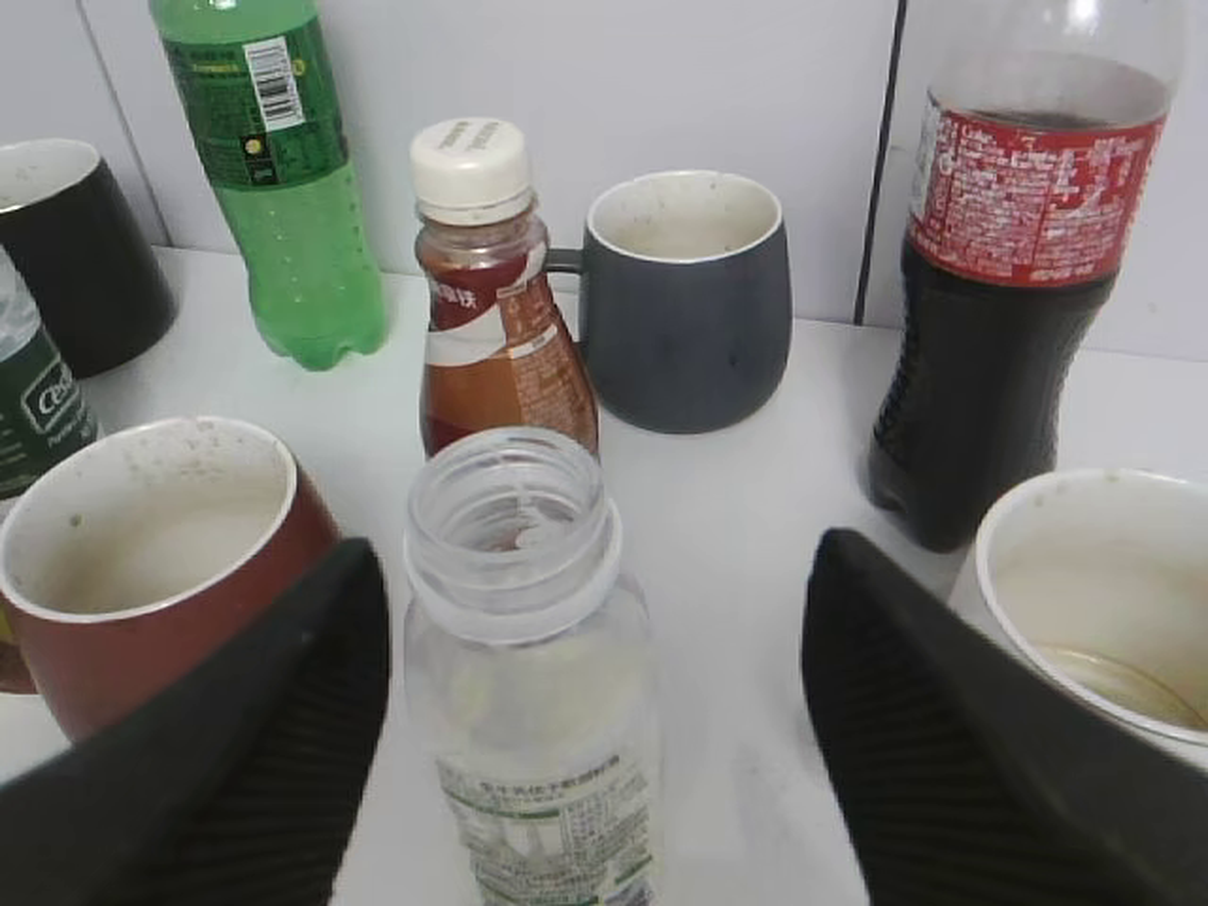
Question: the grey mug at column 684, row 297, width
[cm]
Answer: 8.3 centimeters

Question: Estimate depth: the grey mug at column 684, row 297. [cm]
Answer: 33.3 centimeters

